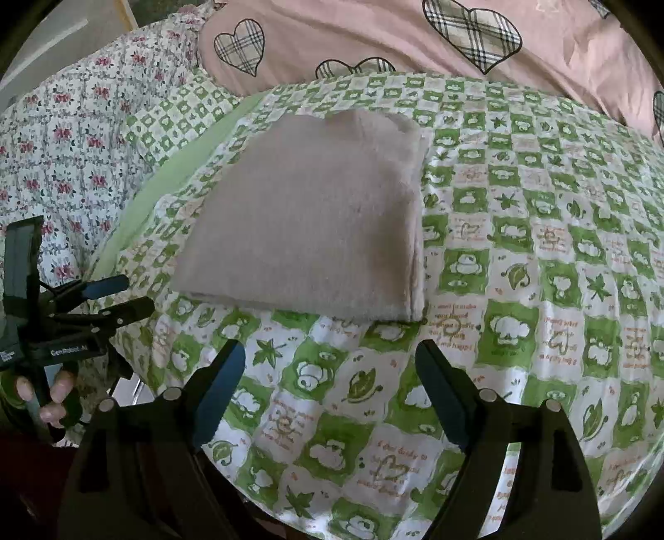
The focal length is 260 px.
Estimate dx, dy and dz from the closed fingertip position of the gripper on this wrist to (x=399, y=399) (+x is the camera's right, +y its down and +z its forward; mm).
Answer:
(41, 38, 7)

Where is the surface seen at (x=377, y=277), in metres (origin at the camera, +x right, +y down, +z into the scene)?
(0.032, 0.002, 0.167)

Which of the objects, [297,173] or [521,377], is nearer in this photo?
[521,377]

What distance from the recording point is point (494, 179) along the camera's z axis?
226 mm

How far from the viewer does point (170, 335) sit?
225mm

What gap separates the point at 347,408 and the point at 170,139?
79.4 cm

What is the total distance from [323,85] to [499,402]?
2.143 ft

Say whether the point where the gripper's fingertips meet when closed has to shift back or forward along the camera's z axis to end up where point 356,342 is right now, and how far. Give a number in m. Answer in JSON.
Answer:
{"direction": "forward", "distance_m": 0.051}

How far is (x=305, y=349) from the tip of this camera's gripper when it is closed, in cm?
6.7

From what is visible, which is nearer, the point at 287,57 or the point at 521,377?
the point at 521,377

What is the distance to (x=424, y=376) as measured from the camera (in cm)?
9.7

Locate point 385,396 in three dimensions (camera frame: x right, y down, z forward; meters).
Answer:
(0.035, 0.075, 0.142)

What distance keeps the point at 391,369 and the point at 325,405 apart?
5.1cm

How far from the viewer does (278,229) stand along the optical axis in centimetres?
20.8

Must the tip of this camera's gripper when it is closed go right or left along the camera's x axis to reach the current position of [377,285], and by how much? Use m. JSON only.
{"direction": "right", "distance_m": 0.030}

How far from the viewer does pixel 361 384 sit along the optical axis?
6.13 inches

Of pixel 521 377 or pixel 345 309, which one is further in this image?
pixel 345 309

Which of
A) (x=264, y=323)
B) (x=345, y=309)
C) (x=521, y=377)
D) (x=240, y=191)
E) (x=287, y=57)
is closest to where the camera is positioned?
(x=521, y=377)

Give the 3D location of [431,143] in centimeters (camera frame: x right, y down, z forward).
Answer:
(14.6, -18.6, 31.0)

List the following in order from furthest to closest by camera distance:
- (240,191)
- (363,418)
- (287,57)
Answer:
1. (287,57)
2. (240,191)
3. (363,418)

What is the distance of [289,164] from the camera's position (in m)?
0.246

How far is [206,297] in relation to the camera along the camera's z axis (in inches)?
8.93

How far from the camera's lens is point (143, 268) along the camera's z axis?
31.7cm

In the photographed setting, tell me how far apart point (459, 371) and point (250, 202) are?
21.7 cm

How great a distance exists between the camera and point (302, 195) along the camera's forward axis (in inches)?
8.48

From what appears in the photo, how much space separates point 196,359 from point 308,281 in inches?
5.16

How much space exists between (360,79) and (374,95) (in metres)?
0.083
